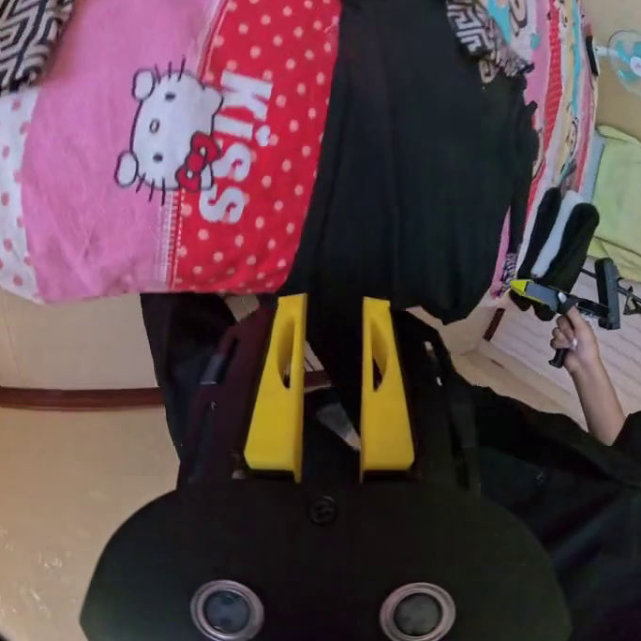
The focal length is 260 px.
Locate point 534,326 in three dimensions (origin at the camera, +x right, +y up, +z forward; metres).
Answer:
(1.929, -0.080, 1.909)

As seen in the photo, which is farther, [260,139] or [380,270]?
[380,270]

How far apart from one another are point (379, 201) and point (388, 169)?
0.097 ft

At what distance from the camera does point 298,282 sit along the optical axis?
0.740 ft

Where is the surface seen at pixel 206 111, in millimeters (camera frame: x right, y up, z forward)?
(-71, 125, 120)

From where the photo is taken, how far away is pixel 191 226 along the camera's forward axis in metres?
0.16

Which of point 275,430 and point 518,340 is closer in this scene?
point 275,430

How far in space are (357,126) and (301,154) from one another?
5.1 centimetres

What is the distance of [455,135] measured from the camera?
0.22m

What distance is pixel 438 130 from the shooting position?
8.10 inches

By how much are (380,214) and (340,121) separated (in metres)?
0.09

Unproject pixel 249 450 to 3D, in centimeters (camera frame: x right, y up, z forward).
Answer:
(-1.9, -3.5, 6.6)

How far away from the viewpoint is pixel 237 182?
0.15m

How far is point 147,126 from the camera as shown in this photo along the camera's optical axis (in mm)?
108

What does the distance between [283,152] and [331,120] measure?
0.151 ft

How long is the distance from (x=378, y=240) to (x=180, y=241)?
0.16 m

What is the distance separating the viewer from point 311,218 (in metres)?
0.19

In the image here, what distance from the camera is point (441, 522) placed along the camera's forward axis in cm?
4.4

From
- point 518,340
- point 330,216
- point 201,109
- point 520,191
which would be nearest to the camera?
point 201,109

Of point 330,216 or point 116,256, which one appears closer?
point 116,256

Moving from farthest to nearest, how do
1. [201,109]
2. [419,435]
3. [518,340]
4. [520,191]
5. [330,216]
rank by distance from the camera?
[518,340] > [520,191] > [330,216] > [201,109] > [419,435]

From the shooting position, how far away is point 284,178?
169mm

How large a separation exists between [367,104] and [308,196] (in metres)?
0.09
